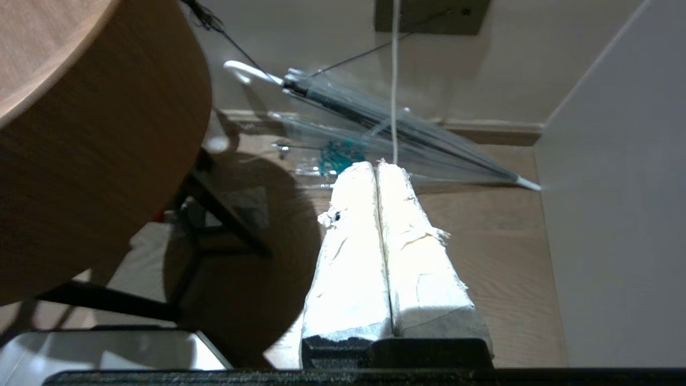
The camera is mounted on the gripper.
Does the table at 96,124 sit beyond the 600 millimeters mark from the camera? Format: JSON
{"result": false}
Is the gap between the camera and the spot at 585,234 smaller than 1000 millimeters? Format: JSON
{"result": true}
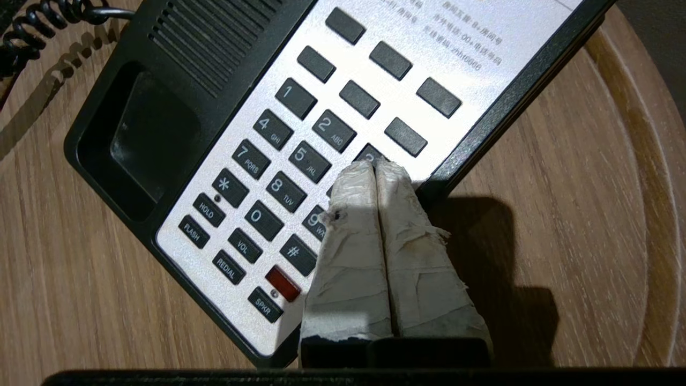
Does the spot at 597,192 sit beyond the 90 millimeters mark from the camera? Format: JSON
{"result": true}
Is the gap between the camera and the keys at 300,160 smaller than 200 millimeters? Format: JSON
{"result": true}
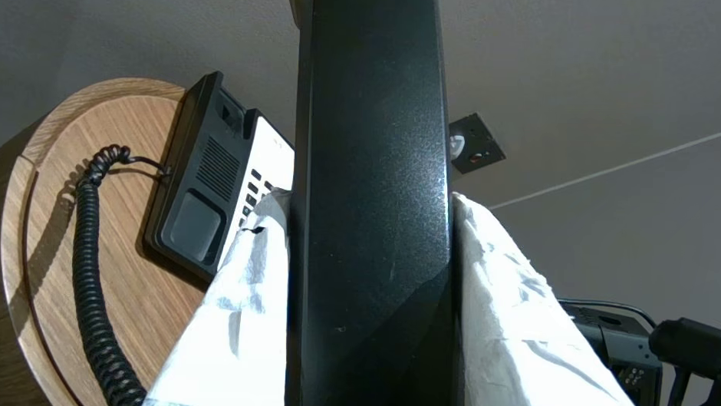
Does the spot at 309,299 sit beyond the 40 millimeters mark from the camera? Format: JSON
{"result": true}
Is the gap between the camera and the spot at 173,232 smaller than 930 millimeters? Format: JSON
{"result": true}
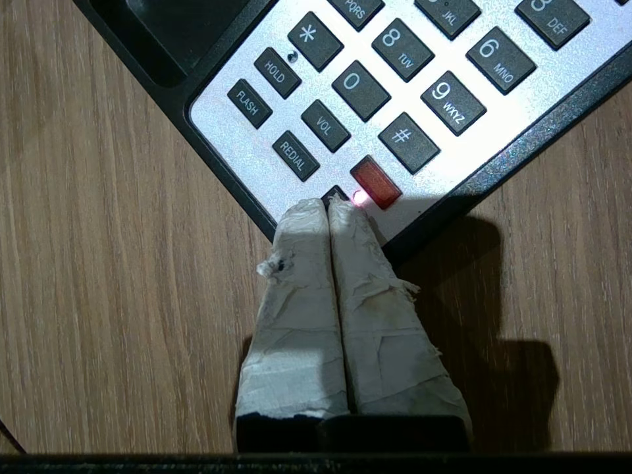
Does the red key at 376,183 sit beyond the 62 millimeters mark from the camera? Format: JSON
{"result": true}
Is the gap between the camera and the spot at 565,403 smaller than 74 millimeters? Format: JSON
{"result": false}
